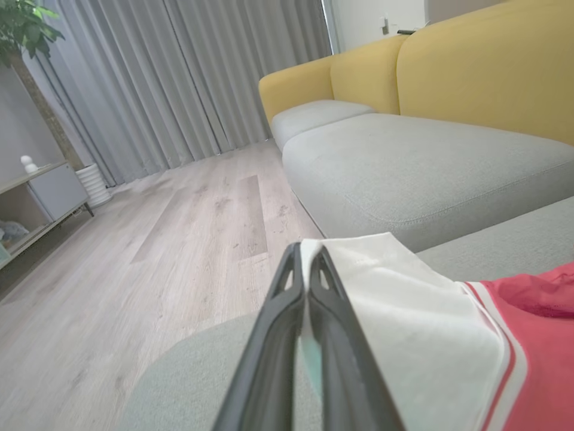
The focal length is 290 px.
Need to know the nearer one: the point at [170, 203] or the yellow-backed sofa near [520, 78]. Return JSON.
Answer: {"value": "yellow-backed sofa near [520, 78]"}
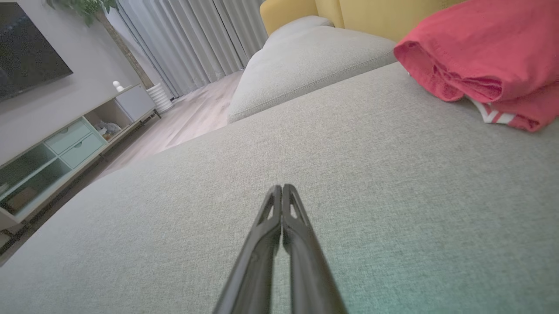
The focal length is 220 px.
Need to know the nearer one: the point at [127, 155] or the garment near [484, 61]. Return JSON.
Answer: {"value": "garment near [484, 61]"}
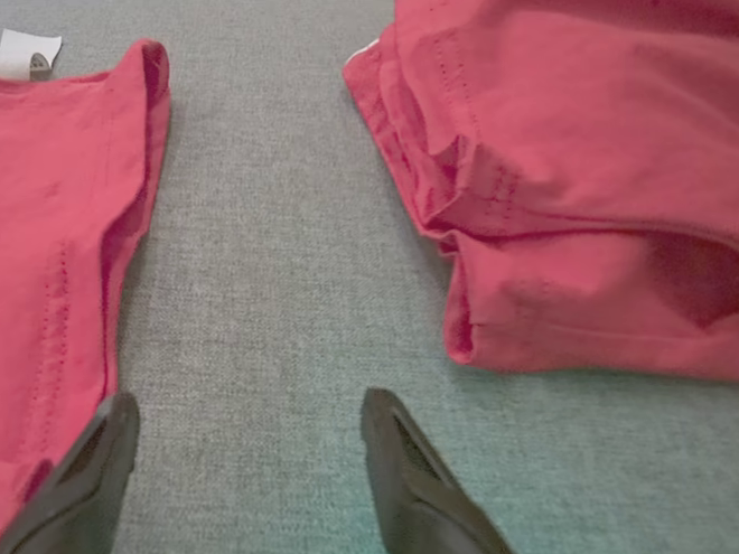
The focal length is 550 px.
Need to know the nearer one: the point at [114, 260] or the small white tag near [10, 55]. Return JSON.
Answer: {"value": "point at [114, 260]"}
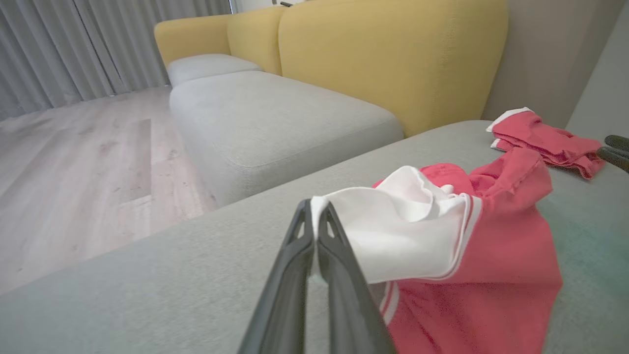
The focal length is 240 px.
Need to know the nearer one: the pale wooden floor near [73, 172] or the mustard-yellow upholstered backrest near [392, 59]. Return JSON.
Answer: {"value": "mustard-yellow upholstered backrest"}
